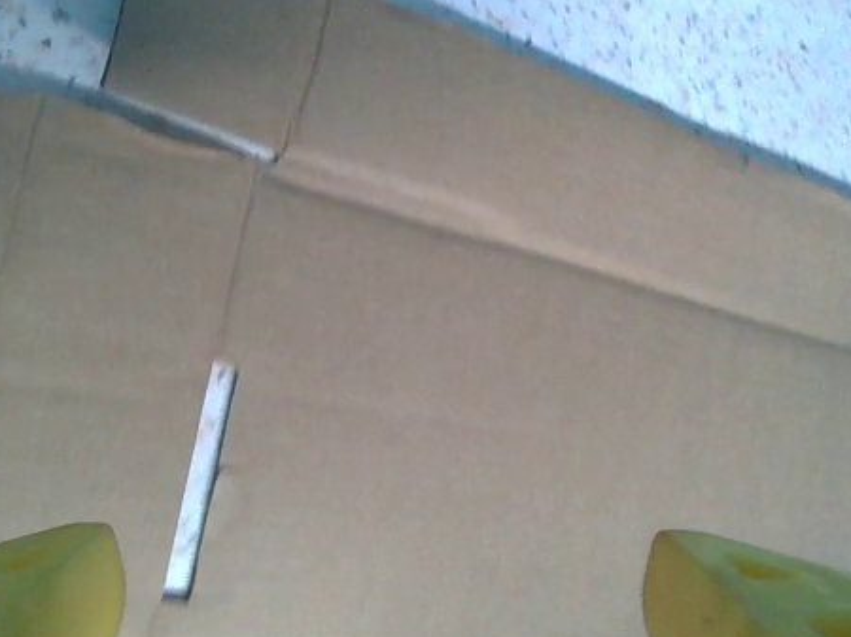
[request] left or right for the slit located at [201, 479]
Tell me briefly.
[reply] left
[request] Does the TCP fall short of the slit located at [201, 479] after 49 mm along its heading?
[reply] Yes
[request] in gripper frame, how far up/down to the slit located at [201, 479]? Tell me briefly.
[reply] Go 48 mm down.
